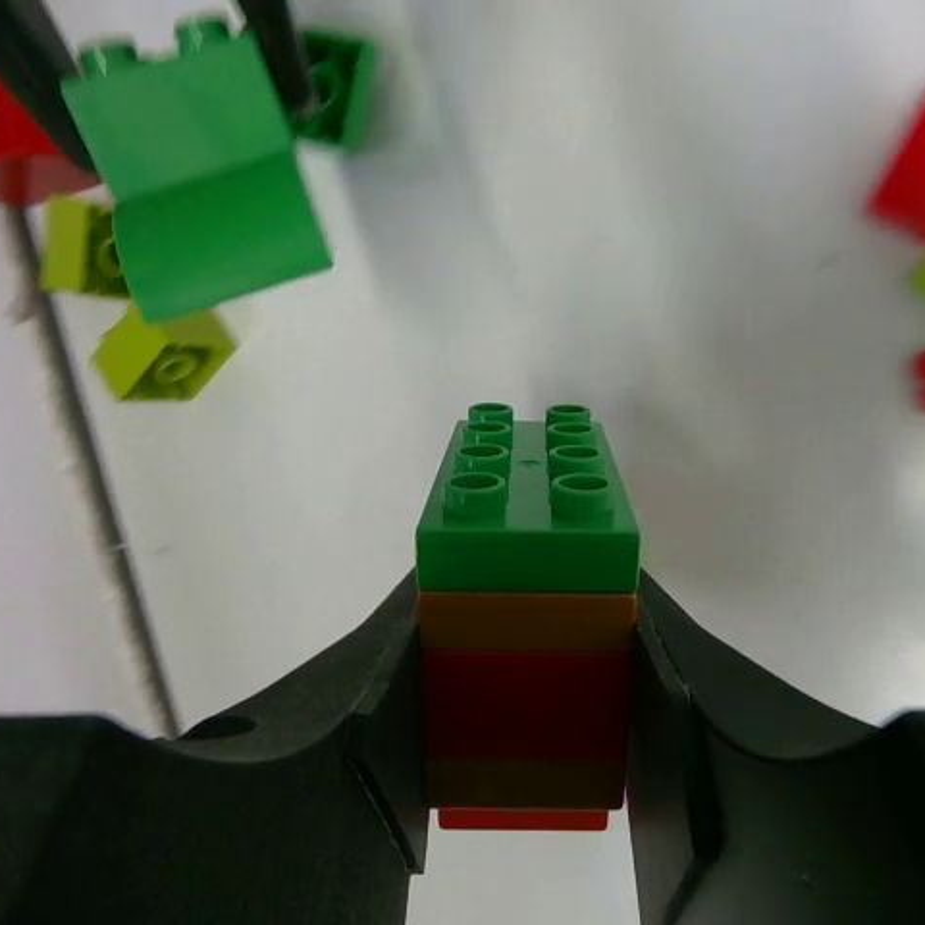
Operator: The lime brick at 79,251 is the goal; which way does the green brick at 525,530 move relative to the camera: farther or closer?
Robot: Farther.
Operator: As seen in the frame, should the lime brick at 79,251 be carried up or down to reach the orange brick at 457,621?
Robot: Down.
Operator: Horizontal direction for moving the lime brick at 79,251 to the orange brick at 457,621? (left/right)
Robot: Right.
